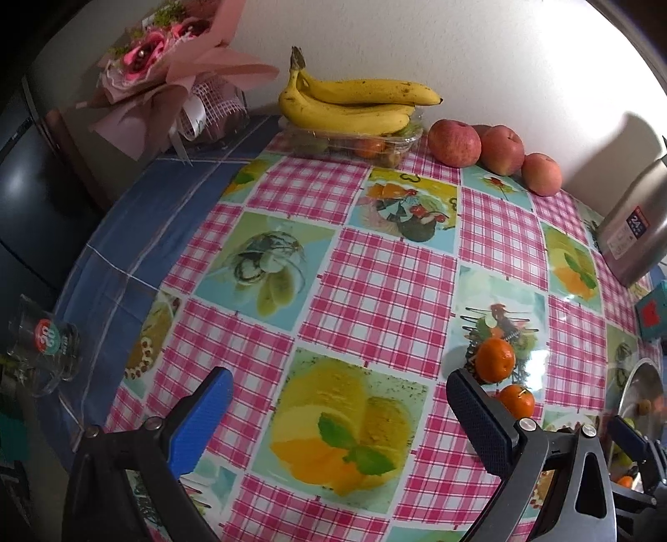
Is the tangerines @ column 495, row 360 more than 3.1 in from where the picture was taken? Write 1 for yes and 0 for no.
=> 1
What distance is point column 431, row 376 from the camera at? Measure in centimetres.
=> 19.1 cm
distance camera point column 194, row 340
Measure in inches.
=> 8.2 in
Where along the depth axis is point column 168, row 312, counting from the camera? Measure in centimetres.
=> 22.1 cm
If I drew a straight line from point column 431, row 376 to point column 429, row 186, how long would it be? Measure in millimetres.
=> 222 mm
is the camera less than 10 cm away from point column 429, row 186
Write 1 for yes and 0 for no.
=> 0
